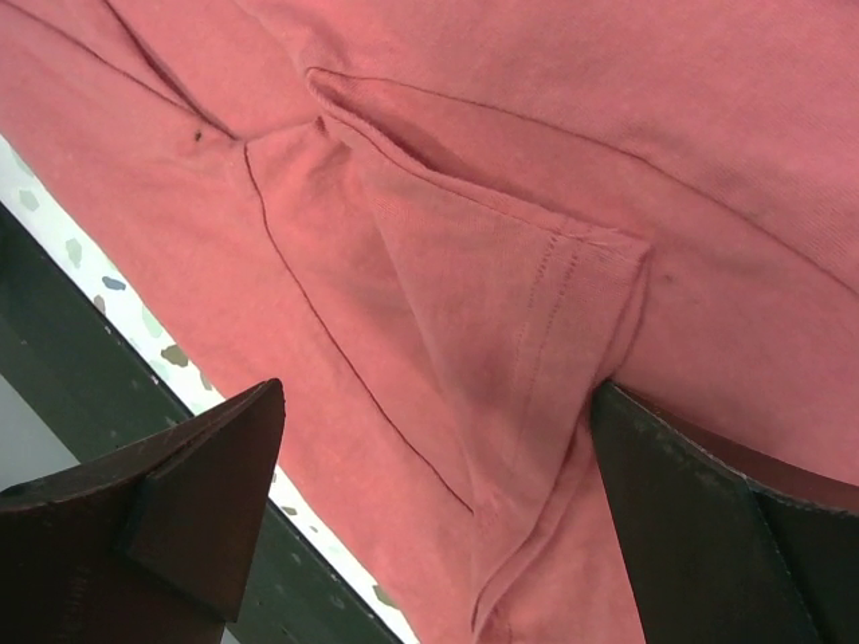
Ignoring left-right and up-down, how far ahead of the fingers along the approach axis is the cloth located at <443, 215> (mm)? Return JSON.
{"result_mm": 38}
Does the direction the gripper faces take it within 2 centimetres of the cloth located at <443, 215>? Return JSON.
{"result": false}
